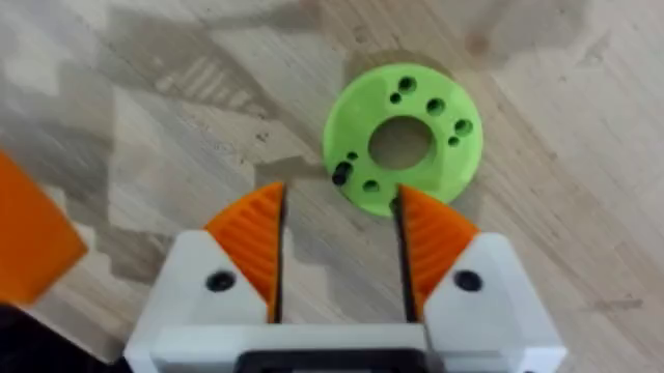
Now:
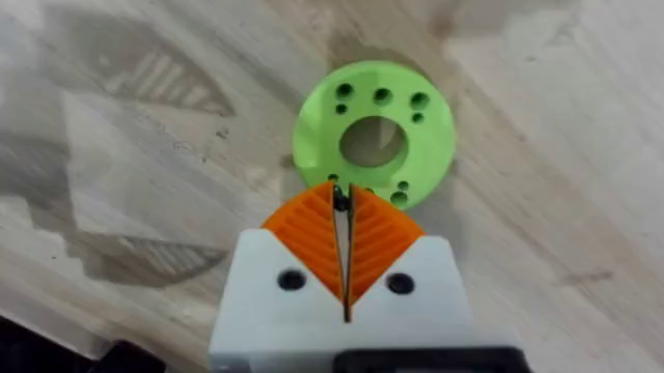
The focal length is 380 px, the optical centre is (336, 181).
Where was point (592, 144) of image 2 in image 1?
[622, 165]
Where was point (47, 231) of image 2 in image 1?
[81, 225]
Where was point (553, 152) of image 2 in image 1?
[583, 171]
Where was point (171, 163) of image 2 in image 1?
[209, 163]
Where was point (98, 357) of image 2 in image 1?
[111, 360]
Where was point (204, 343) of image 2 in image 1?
hidden
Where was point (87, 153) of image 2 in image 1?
[130, 149]
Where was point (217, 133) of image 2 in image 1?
[257, 135]
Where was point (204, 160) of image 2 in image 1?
[242, 161]
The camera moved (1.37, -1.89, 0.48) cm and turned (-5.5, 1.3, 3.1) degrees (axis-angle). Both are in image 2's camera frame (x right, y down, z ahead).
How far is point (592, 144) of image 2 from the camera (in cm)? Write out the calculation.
Same point in image 1: (622, 165)
Lens distortion: small
Without the rotation = (622, 165) rotated by (5.5, -1.3, -3.1) degrees = (609, 114)
Parallax in y = 114 − 144 = -30 px
Pixels from centre = 114 − 181 = -67 px
Depth = (focal length × move down − pixels from centre × move ahead) ÷ parallax = (380 × (-1.89) − (-67) × 0.48) ÷ (-30) = (-718.2 − (-32.16)) ÷ (-30) = -686.04 ÷ (-30) = 22.9 cm
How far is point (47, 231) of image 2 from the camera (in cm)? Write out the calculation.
Same point in image 1: (81, 225)
Lens distortion: small
Without the rotation = (81, 225) rotated by (5.5, -1.3, -3.1) degrees = (72, 203)
Parallax in y = 203 − 231 = -28 px
Pixels from centre = 203 − 181 = 22 px
Depth = (focal length × move down − pixels from centre × move ahead) ÷ parallax = (380 × (-1.89) − 22 × 0.48) ÷ (-28) = (-718.2 − 10.56) ÷ (-28) = -728.76 ÷ (-28) = 26.0 cm
